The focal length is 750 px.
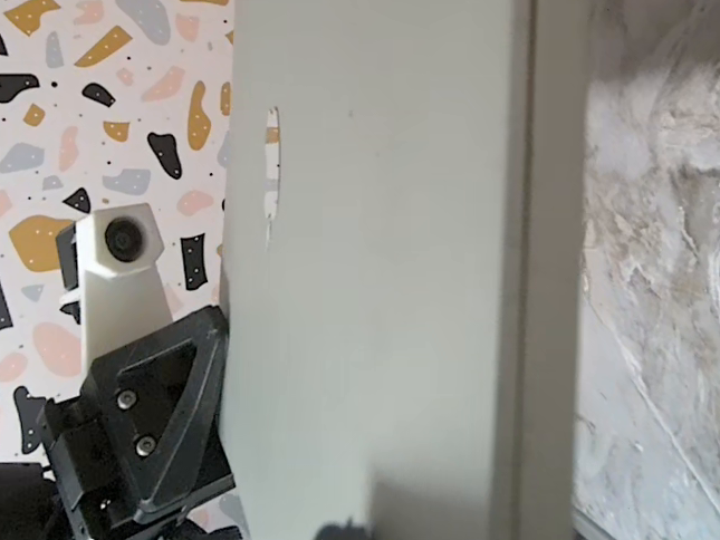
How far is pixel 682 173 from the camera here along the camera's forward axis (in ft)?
0.937

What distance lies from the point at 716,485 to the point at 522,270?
307mm

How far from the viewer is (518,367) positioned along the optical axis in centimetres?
6.2

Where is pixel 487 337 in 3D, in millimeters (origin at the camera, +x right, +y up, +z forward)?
(11, -5, 64)

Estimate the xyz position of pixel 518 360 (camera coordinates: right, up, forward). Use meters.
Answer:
(0.013, -0.007, 0.062)

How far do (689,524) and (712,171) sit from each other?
6.50 inches

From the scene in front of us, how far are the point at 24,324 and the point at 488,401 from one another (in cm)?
80.3

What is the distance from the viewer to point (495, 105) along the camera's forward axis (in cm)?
6.2

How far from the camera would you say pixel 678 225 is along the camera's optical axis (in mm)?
297

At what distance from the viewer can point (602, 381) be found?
0.393 m

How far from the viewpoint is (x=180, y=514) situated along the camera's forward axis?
1.166 ft

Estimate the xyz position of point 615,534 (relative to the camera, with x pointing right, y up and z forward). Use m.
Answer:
(0.143, -0.132, 0.425)

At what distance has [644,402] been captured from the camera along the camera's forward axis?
35.9 centimetres

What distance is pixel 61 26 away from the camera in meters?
0.761

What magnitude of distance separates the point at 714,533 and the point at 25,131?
0.690m

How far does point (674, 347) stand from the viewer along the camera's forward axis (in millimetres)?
322
